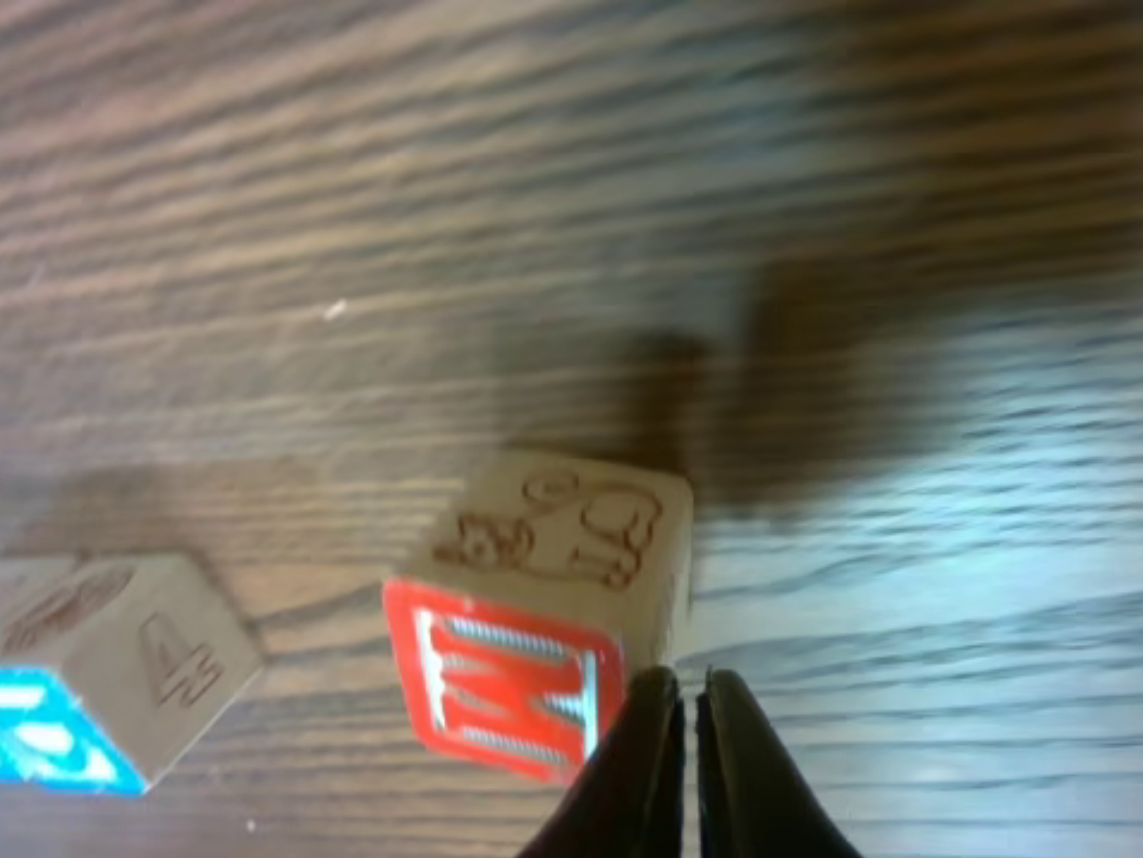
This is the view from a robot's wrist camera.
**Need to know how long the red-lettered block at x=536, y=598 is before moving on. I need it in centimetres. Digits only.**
4.6

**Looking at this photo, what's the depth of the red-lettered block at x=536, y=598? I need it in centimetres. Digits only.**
8.8

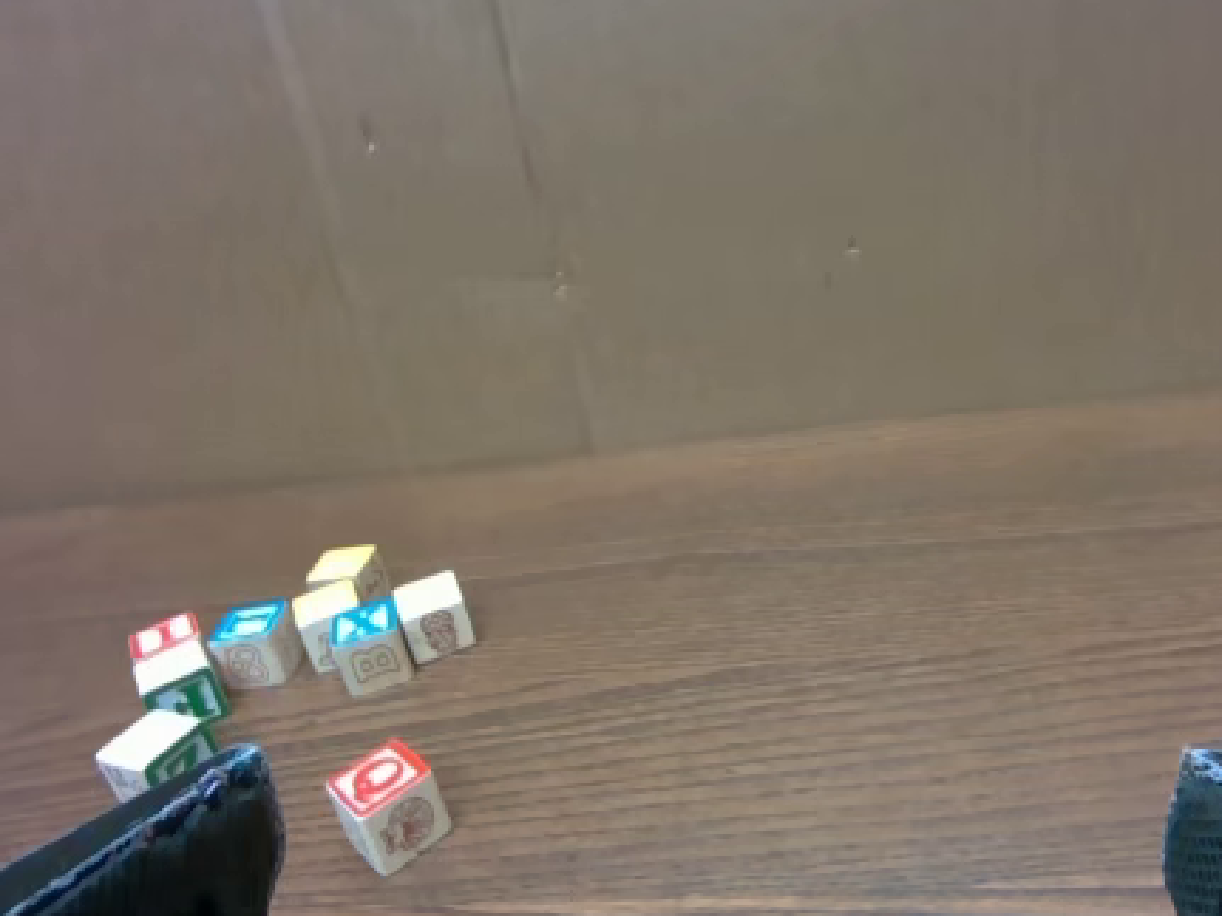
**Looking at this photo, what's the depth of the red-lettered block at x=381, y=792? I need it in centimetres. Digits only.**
33.3

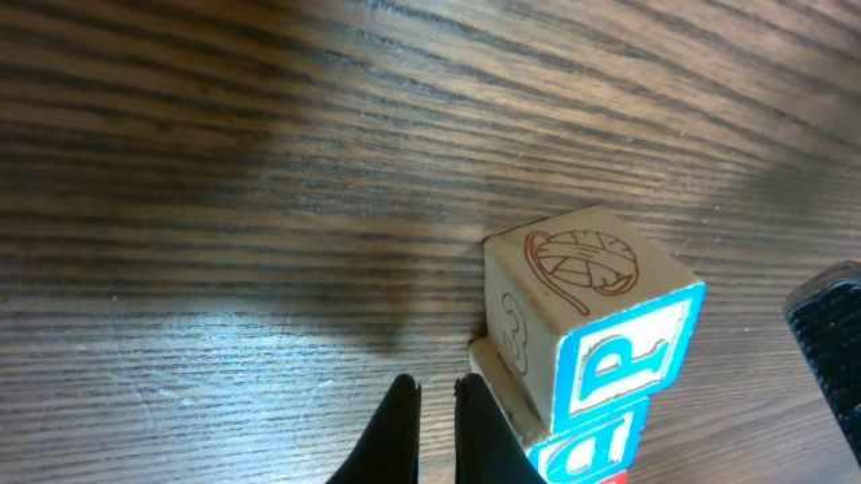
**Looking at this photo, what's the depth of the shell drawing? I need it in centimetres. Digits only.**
8.4

